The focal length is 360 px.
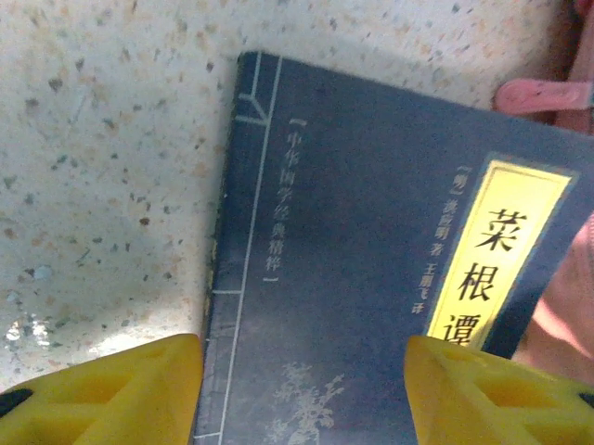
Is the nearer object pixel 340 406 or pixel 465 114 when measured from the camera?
pixel 465 114

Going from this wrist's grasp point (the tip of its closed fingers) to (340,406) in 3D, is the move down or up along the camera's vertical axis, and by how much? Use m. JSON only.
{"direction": "down", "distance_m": 0.033}

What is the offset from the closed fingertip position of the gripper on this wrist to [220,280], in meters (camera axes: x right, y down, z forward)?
(-0.023, -0.018, 0.010)

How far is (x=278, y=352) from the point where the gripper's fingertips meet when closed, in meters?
0.025

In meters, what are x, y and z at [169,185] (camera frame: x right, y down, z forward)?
(-0.035, -0.010, 0.099)

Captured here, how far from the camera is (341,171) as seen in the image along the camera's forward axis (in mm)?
102

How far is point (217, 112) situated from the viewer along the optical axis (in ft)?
0.329

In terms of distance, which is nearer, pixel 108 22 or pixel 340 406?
pixel 108 22

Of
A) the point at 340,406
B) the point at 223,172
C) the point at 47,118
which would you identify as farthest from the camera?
the point at 340,406

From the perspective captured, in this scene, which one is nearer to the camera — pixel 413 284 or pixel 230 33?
pixel 230 33

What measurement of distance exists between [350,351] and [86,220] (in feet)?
0.299

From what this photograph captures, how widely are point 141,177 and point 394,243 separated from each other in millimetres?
77

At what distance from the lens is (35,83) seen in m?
0.081

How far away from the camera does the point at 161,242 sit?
0.334 feet

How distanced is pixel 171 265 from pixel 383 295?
68mm

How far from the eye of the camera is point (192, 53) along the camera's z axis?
0.094 meters

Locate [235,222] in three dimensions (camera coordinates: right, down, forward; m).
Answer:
(-0.017, 0.000, 0.099)

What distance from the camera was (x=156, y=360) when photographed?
0.075 metres

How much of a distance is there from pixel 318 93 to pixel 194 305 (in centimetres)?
7.2

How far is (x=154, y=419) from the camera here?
0.066 m

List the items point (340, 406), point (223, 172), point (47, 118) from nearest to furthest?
point (47, 118)
point (223, 172)
point (340, 406)

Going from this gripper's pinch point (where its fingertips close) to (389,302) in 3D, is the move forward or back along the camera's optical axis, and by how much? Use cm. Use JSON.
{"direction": "forward", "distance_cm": 2.9}

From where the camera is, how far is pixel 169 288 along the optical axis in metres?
0.106

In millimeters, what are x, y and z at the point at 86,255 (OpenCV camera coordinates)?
(-55, 9, 94)

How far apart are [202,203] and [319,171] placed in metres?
0.035

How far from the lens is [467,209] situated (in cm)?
11.8
